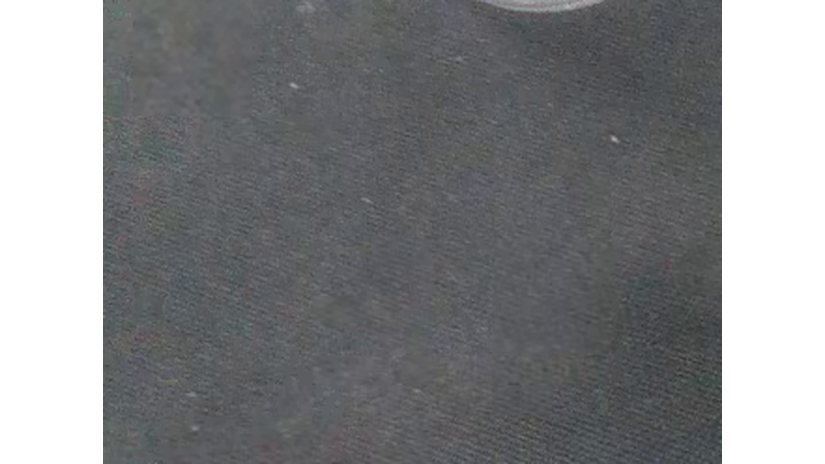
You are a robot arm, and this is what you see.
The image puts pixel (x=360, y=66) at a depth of 17.7 cm.
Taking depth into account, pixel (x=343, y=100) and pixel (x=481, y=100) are 2.1 cm apart.
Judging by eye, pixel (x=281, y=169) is 17.4 cm from the camera.
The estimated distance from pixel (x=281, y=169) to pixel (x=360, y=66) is 2.0 cm.
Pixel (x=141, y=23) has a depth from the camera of 18.6 cm.
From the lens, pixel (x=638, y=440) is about 15.4 cm away.
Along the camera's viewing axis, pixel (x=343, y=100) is 17.6 cm out.
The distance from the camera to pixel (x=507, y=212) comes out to 16.6 cm.
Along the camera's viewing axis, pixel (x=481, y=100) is 17.1 cm out.
